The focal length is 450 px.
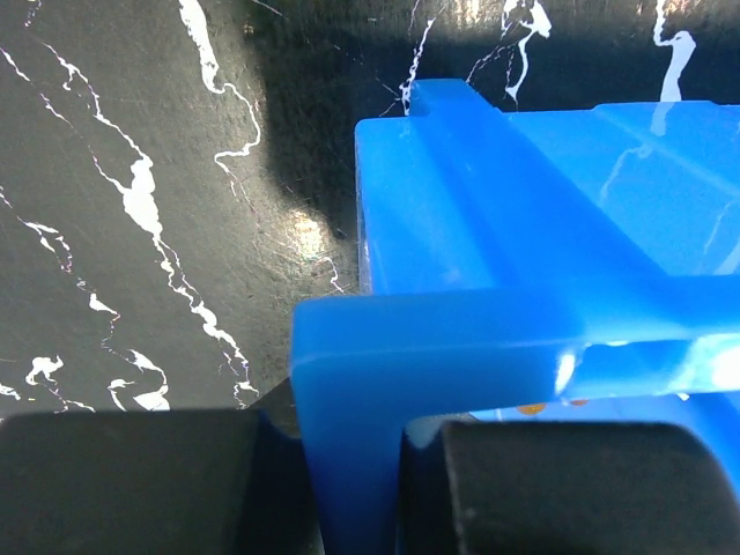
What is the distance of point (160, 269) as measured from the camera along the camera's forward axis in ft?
0.554

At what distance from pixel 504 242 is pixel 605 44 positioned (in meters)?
0.103

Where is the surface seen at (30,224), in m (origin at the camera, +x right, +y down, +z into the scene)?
(-0.117, -0.020, 0.154)

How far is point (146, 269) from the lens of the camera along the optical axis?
0.168 meters

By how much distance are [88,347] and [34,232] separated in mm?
56

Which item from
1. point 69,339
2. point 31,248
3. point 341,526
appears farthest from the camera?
point 69,339

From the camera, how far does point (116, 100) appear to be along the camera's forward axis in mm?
132

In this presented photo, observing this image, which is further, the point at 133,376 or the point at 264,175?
the point at 133,376

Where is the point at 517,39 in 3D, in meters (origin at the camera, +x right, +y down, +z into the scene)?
(0.043, -0.071, 0.131)

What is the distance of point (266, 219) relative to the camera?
0.160 m

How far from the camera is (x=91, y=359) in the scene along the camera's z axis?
7.61 inches

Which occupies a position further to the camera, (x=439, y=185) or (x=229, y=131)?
(x=229, y=131)

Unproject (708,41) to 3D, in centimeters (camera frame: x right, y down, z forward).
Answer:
(10.2, -7.3, 13.6)

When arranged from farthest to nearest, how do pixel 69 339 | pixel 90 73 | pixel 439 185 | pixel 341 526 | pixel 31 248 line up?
pixel 69 339 > pixel 31 248 > pixel 90 73 > pixel 439 185 > pixel 341 526

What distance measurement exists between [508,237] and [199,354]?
0.163 meters

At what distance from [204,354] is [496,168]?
0.155 meters

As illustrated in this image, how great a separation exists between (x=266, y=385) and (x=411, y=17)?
0.162m

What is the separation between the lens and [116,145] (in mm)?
140

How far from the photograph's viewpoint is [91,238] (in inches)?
6.24

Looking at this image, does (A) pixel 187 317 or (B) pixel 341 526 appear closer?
(B) pixel 341 526

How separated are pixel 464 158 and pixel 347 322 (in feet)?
0.184

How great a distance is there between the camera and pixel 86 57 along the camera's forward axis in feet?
0.409

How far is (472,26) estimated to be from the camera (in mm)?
128
